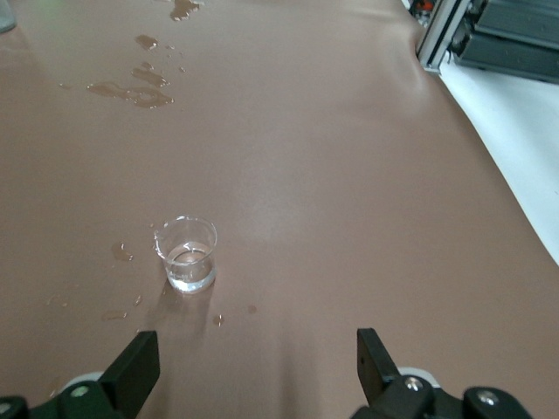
Based on this photo, what's the distance between the spot at pixel x=527, y=289 and the spot at pixel x=131, y=195? [mm] Just the number.
440

Estimate depth: the spot at pixel x=270, y=282. [mm] Just the number.
327

Where along the depth axis is the spot at pixel x=146, y=354, counting from the camera? [mm] Just the number.
136

Please verify whether the lens is less than 300mm from the spot at pixel x=527, y=289. Return a boolean.
False

From the camera, how far is the spot at pixel x=356, y=312? [mm] Just the number.
318

Estimate, in the real 3D scene, the distance from the spot at pixel x=188, y=197 to the spot at pixel x=270, y=282. [mm] Just the number.
137

distance from the spot at pixel x=356, y=312 to the spot at pixel x=467, y=125? [mm] Just the number.
398

Given the spot at pixel x=131, y=195 and the spot at pixel x=467, y=125, return the one farther from the camera.
spot at pixel x=467, y=125

